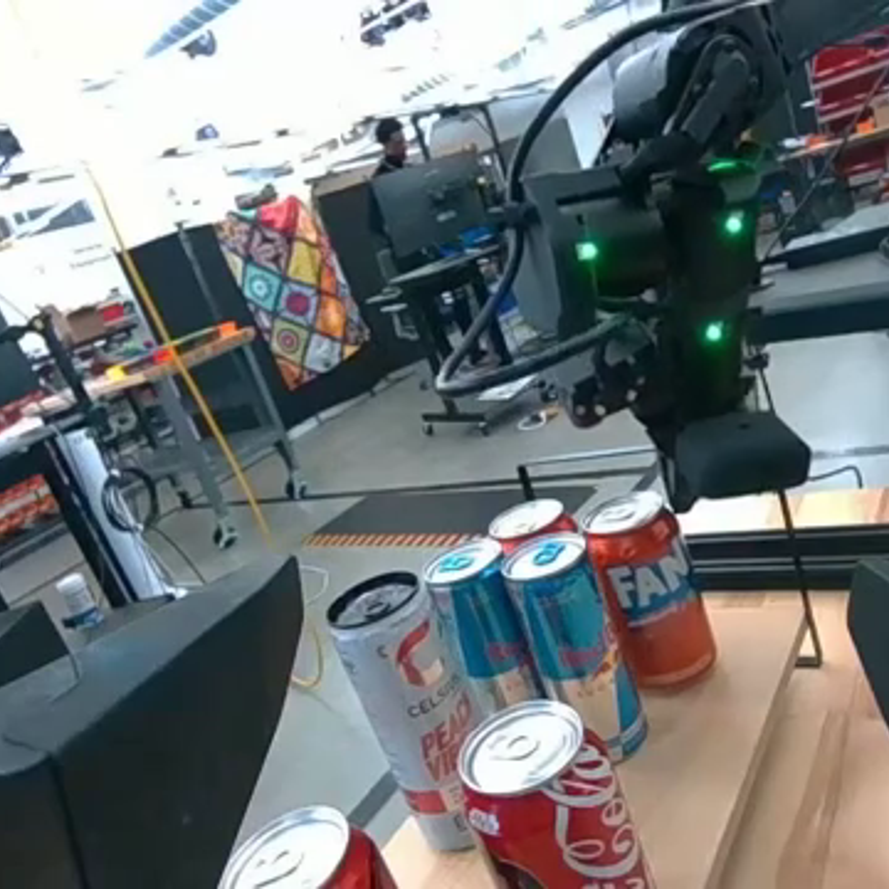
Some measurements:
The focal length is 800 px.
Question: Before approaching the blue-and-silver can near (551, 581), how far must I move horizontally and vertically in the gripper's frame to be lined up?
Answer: Right: 1.4 cm, down: 16.5 cm

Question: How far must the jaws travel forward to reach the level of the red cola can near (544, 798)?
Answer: 14.5 cm

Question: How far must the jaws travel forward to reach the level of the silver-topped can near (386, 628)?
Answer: 26.0 cm

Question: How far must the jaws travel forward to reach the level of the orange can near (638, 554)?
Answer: 35.1 cm

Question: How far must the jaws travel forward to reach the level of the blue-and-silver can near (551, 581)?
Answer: 29.9 cm

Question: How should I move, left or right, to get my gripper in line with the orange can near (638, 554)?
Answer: Right

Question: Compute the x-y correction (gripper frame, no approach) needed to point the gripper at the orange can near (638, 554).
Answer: Right: 7.1 cm, down: 17.5 cm

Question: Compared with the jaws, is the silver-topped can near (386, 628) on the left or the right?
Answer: Left

